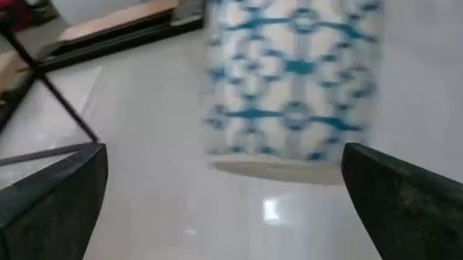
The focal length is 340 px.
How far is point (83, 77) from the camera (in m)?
0.581
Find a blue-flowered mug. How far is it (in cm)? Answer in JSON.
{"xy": [294, 25], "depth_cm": 13.1}
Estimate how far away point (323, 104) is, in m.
0.127
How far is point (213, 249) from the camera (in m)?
0.270
